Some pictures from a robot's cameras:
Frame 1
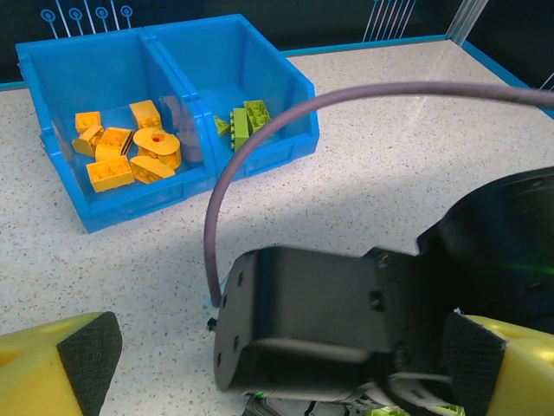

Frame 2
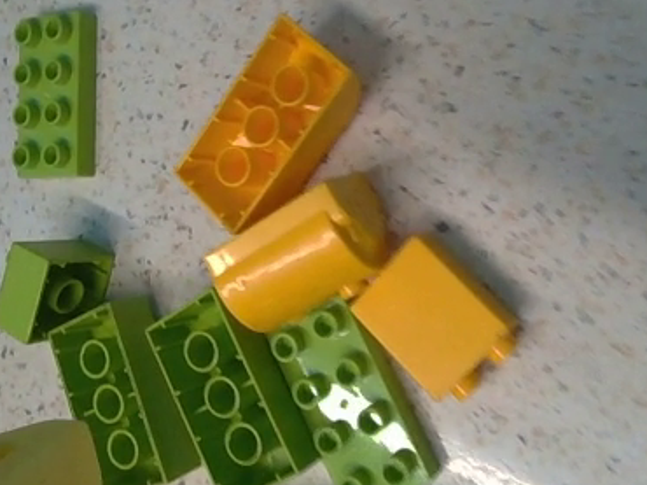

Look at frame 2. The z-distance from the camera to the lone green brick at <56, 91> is 26.2 centimetres.
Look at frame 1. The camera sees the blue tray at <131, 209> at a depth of 37.5 centimetres.
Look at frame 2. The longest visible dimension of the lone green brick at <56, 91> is 6.3 centimetres.
